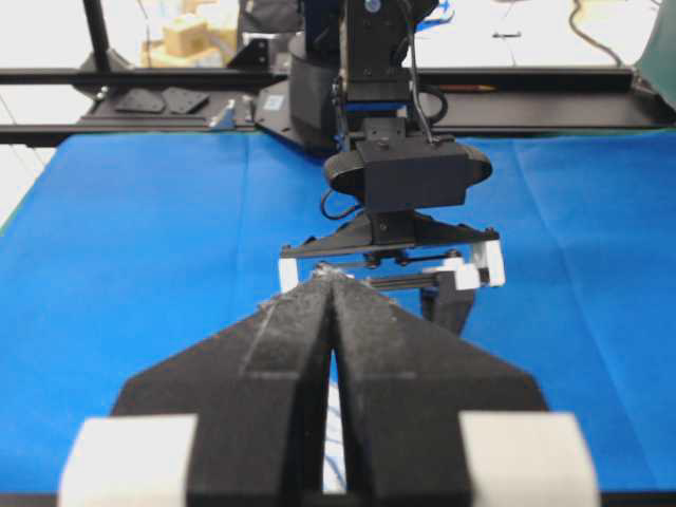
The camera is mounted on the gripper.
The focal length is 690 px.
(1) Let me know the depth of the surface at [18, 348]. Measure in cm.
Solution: Approx. 51.1 cm.
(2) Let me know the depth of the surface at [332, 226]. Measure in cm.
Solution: Approx. 63.9 cm.
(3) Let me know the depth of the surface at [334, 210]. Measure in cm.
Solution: Approx. 65.9 cm.
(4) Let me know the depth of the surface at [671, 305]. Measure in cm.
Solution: Approx. 55.0 cm.
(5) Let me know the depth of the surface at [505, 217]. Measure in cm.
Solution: Approx. 64.6 cm.
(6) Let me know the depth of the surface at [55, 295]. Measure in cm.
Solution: Approx. 55.9 cm.
